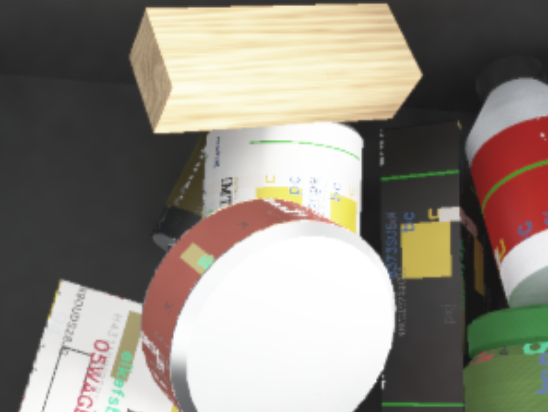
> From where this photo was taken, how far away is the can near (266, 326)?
~13.2 in
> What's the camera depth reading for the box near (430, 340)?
~17.9 in
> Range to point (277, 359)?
~13.4 in
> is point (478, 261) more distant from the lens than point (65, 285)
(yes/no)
yes
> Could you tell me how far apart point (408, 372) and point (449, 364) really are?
~0.7 in
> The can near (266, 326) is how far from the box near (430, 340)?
~5.5 in
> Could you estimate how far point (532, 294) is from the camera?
~17.1 in
